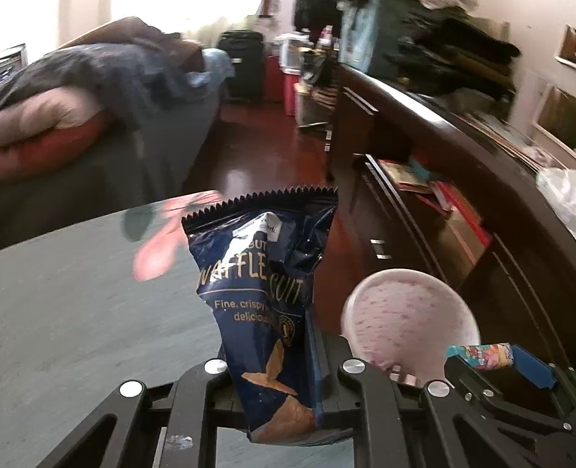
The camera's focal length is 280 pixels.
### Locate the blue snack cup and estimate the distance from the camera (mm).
not in the image

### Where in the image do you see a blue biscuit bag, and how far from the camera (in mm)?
(269, 306), 76 millimetres

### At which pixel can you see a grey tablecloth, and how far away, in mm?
(59, 302), 218 millimetres

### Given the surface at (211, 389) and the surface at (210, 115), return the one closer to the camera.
surface at (211, 389)

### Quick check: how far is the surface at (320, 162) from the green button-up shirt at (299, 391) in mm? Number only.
no green button-up shirt visible

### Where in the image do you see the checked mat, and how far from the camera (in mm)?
not found

